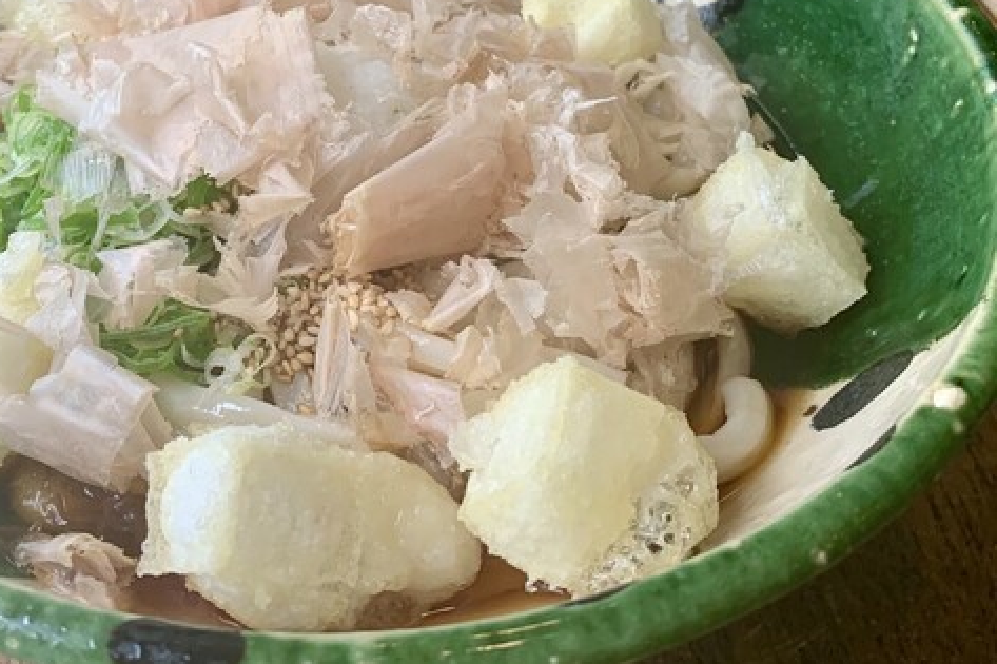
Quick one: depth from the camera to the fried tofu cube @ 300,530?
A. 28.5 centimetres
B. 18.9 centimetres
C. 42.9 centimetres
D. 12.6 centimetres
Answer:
A
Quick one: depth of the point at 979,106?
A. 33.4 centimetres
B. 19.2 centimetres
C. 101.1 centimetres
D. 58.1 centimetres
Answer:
A
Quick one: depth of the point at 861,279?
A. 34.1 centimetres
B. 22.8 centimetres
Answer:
A
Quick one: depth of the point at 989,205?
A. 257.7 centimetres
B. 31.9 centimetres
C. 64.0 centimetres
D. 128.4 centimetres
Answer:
B
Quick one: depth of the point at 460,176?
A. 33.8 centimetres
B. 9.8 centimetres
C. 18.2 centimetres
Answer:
A
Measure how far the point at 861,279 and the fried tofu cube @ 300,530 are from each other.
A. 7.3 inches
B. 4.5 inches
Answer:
B
